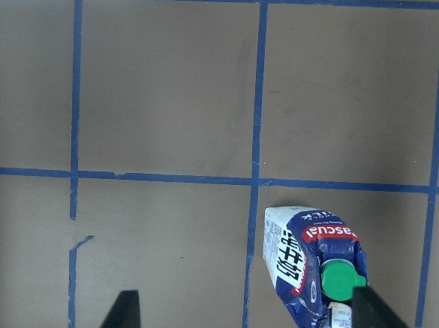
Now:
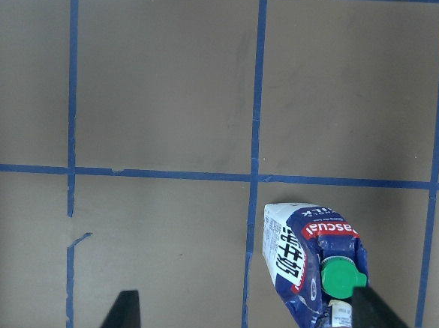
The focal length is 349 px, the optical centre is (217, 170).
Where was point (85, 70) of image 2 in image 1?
[88, 75]
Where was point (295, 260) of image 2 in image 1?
[295, 263]
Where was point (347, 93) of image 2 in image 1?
[347, 98]
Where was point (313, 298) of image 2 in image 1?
[313, 300]
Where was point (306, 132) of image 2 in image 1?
[306, 136]
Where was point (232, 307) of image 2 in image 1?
[232, 310]
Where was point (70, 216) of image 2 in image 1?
[73, 219]
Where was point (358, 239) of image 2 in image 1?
[357, 242]
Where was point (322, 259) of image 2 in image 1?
[322, 262]
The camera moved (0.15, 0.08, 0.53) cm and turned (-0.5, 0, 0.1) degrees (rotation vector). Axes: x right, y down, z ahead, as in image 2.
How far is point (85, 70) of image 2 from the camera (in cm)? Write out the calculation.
Match in image 1: (88, 75)
Lens distortion: small
Corrected for the turn = (88, 75) rotated by (0.5, 0, -0.1) degrees = (88, 72)
Disparity in x = 88 - 85 = 3 px, too small to triangulate
Estimated depth ~ 45.4 cm
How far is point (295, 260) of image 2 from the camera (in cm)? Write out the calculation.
Match in image 1: (295, 263)
Lens distortion: small
Corrected for the turn = (295, 263) rotated by (0.5, 0, -0.1) degrees = (295, 260)
Disparity in x = 295 - 295 = 0 px, too small to triangulate
Estimated depth ~ 33.8 cm
